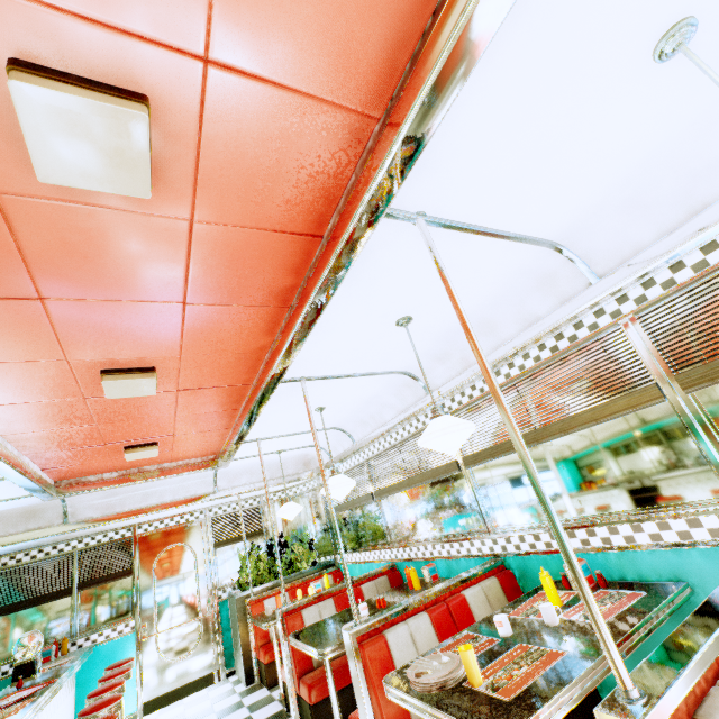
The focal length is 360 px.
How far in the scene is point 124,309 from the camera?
82.2 inches

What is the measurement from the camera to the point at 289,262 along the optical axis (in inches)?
82.4

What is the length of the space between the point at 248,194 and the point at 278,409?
2820 millimetres

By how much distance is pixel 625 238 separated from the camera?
7.55 ft

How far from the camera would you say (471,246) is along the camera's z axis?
7.37 ft

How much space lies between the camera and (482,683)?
5.83ft

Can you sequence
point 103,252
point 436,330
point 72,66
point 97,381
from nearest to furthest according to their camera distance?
point 72,66 → point 103,252 → point 97,381 → point 436,330

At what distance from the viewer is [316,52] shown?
1.20m

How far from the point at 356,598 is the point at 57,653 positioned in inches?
175

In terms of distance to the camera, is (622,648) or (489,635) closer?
(622,648)

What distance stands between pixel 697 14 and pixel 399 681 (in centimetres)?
335

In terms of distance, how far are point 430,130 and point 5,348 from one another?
8.47 ft

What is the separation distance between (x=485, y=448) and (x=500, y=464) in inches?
7.5

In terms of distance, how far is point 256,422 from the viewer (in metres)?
4.32

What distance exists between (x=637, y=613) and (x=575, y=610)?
369mm

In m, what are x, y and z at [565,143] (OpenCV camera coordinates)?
(0.98, -1.02, 1.70)

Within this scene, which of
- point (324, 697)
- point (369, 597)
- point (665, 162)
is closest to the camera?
point (665, 162)

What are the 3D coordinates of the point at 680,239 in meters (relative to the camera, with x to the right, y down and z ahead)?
(1.85, -0.69, 2.07)

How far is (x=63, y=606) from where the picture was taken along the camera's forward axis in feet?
18.1

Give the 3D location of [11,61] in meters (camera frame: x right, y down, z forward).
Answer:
(-0.98, -0.84, 1.01)

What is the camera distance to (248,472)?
6395 millimetres

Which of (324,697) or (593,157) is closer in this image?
(593,157)

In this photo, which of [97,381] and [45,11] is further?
[97,381]
